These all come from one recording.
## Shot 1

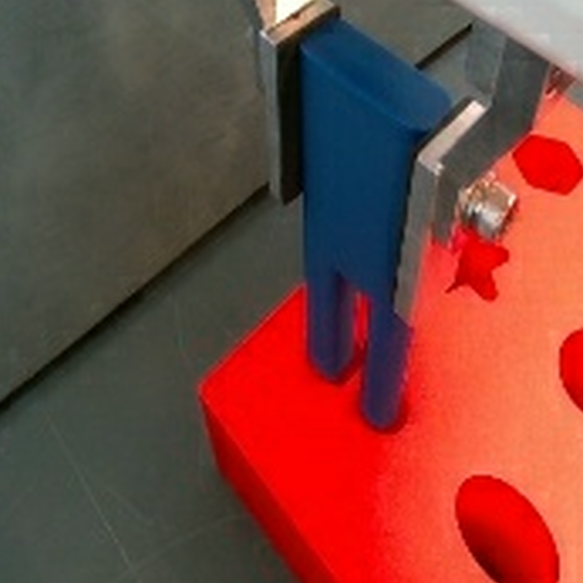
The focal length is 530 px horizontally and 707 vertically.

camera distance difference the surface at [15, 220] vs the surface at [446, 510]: 8.4 centimetres
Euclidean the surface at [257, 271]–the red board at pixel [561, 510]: 17.9 centimetres
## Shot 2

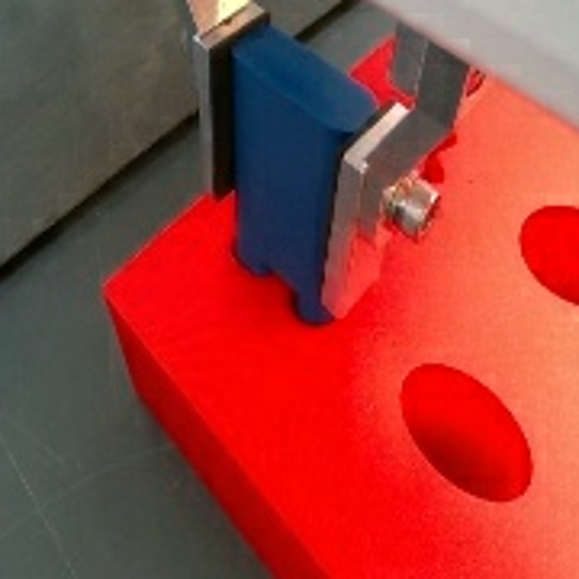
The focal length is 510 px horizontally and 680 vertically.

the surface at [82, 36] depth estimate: 25.3 centimetres
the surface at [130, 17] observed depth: 26.6 centimetres
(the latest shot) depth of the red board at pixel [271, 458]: 13.6 centimetres
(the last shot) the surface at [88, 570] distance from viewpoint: 16.6 centimetres
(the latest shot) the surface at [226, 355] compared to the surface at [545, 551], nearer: the surface at [545, 551]
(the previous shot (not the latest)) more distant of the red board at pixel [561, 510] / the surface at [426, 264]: the red board at pixel [561, 510]
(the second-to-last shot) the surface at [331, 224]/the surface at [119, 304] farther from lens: the surface at [119, 304]
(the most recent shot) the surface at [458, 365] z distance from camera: 15.1 centimetres
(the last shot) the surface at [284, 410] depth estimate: 14.3 centimetres
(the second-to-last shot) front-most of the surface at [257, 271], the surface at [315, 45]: the surface at [315, 45]
